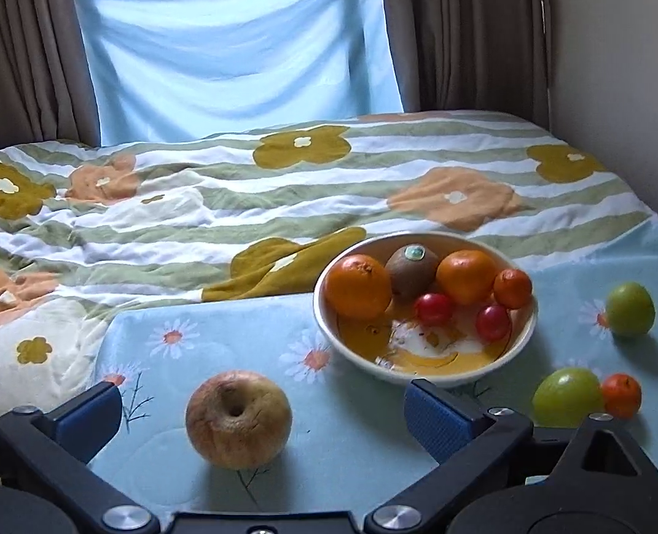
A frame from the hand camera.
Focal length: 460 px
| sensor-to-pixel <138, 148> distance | 4 feet |
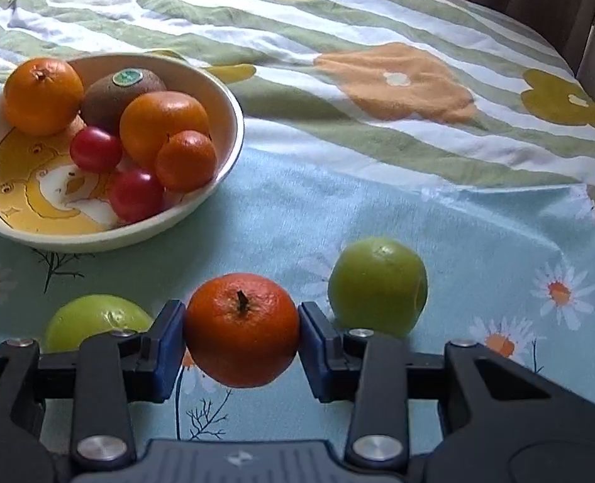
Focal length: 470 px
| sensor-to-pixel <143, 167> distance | 1 foot |
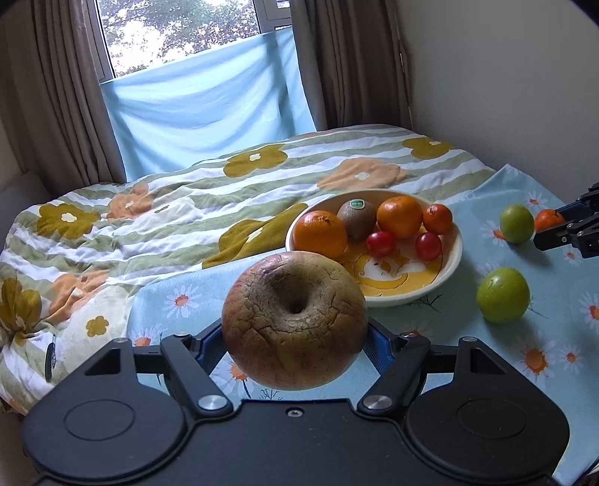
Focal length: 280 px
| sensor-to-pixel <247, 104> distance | 4 feet |
